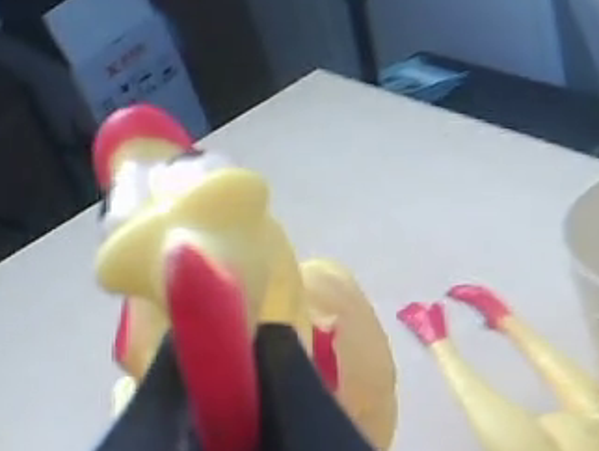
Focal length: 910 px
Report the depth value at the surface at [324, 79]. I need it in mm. 1055 mm
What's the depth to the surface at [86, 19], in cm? 160.6 cm
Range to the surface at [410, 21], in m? 1.464 m
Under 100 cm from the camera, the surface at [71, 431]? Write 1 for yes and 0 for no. 1
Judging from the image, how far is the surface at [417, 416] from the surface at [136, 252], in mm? 528 mm
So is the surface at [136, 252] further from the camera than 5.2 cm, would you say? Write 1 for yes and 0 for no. 1
